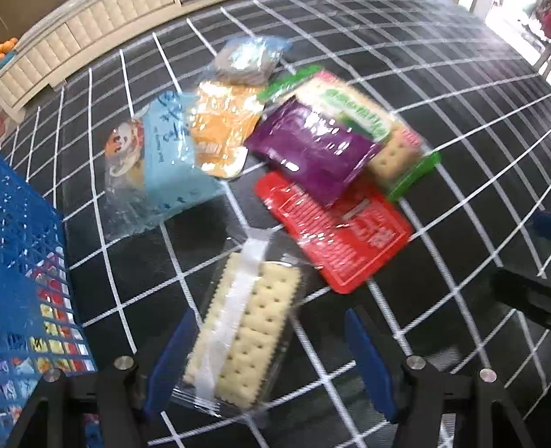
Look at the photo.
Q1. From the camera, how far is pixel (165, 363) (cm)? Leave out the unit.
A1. 7.4

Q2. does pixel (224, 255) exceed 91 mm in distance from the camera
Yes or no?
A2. Yes.

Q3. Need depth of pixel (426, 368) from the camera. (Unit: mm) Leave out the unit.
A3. 67

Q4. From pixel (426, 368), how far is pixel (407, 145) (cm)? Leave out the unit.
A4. 15.4

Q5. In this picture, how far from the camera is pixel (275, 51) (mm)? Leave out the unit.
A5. 213

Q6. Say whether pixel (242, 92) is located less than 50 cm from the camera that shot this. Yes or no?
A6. Yes.

